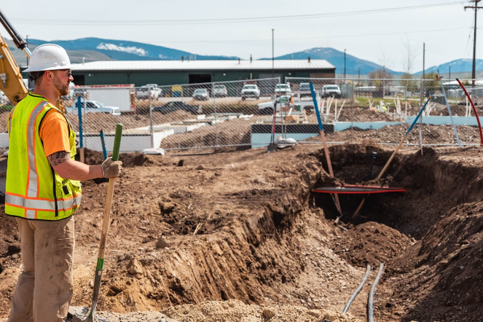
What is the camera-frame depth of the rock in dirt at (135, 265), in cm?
562.1
